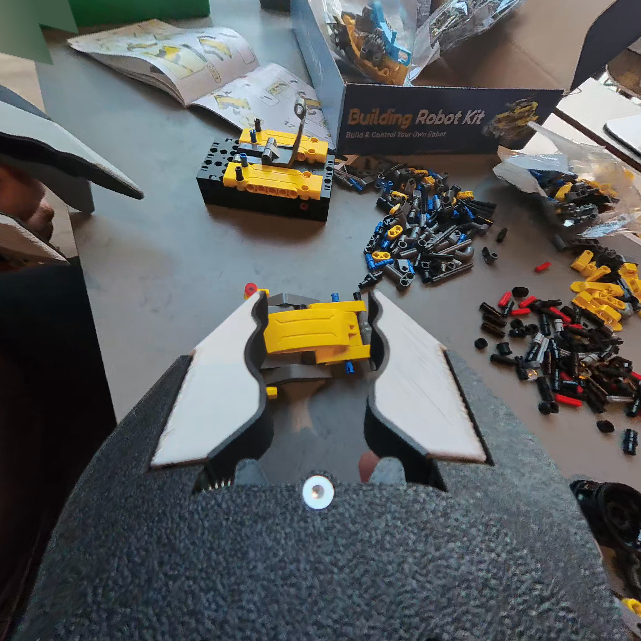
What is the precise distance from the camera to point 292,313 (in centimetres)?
16.1

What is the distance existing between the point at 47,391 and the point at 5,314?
0.326ft

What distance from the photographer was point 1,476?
0.199 metres

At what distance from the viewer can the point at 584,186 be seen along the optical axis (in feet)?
0.803

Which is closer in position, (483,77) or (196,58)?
(196,58)

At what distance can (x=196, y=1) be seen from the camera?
0.375 meters

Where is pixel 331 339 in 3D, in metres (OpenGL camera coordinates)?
(0.006, -0.011, -0.156)

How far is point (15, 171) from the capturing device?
0.184m

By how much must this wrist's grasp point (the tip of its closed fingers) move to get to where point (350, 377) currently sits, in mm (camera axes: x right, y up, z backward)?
(19, -51, -20)

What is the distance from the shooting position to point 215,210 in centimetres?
22.6

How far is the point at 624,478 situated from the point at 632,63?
1.382 ft

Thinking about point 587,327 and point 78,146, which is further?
point 587,327

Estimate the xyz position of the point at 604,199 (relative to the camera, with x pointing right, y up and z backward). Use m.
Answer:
(0.259, 0.110, -0.245)

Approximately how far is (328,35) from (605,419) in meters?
0.440

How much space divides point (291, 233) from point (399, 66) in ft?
0.852

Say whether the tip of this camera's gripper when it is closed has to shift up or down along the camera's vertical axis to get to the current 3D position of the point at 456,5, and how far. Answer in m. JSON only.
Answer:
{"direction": "up", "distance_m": 0.362}

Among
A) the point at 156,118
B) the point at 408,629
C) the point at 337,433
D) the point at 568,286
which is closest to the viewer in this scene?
the point at 408,629

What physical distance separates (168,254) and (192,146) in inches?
5.21

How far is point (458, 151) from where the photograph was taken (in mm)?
298

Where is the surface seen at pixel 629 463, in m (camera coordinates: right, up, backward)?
(0.190, -0.088, -0.166)

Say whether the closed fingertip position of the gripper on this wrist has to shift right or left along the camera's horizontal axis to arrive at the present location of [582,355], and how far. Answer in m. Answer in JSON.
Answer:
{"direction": "right", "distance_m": 0.184}

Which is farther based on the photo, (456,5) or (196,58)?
(456,5)

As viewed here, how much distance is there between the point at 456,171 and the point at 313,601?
351 mm

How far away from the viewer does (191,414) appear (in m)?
0.071

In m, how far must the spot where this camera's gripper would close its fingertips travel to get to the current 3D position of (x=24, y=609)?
0.275

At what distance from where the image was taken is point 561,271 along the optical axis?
0.236 meters

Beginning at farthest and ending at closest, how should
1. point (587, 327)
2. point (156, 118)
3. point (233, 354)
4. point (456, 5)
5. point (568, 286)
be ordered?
point (456, 5), point (156, 118), point (568, 286), point (587, 327), point (233, 354)
